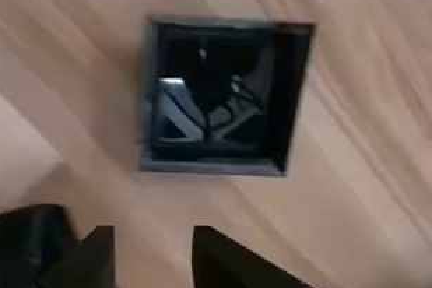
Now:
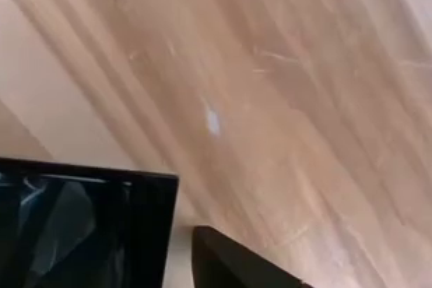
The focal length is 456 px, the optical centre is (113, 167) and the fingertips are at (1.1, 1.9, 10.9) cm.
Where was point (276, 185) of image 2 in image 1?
[354, 34]
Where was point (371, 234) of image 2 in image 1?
[410, 62]
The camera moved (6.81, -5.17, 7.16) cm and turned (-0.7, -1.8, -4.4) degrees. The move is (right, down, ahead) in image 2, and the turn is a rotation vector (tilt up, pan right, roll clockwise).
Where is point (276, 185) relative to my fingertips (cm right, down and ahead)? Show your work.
Same point in image 1: (354, 34)
Lens distortion: small
Corrected for the turn = (354, 34) rotated by (0.7, 1.8, 4.4) degrees = (384, 45)
Shift in y = 45 - 185 = -140 px
Pixels from centre = 45 - 167 = -122 px
Depth = (focal length · move down - pixels from centre · move ahead) / shift = (456 · (-5.17) - (-122) · 7.16) / (-140) = (-2357.52 - (-873.52)) / (-140) = -1484 / (-140) = 10.6 cm
Right of the camera = (x - centre x) · depth / focal length = (276 - 113) · 10.6 / 456 = 3.8 cm
Down from the camera = (y - centre y) · depth / focal length = (185 - 167) · 10.6 / 456 = 0.4 cm
Offset = (right, down, depth) - fingertips = (3.8, 0.4, 10.6) - (1.1, 1.9, 10.9) = (2.7, -1.5, -0.3) cm
If I closed now, would that point be between the fingertips? maybe
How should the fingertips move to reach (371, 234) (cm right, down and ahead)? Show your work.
Same point in image 1: (410, 62)
Lens distortion: small
Corrected for the turn = (410, 62) rotated by (0.7, 1.8, 4.4) degrees = (439, 78)
Shift in y = 78 - 234 = -156 px
Pixels from centre = 78 - 167 = -89 px
Depth = (focal length · move down - pixels from centre · move ahead) / shift = (456 · (-5.17) - (-89) · 7.16) / (-156) = (-2357.52 - (-637.24)) / (-156) = -1720.28 / (-156) = 11.0 cm
Right of the camera = (x - centre x) · depth / focal length = (371 - 113) · 11.0 / 456 = 6.2 cm
Down from the camera = (y - centre y) · depth / focal length = (234 - 167) · 11.0 / 456 = 1.6 cm
Offset = (right, down, depth) - fingertips = (6.2, 1.6, 11.0) - (1.1, 1.9, 10.9) = (5.1, -0.3, 0.1) cm
If I closed now, would that point be between the fingertips? no
